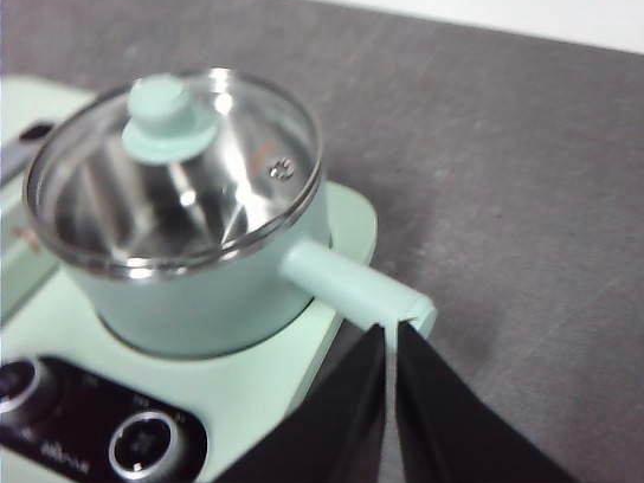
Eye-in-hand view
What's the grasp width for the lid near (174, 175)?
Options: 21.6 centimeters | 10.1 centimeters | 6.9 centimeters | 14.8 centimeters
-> 10.1 centimeters
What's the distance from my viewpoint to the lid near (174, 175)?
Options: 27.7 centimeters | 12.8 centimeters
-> 27.7 centimeters
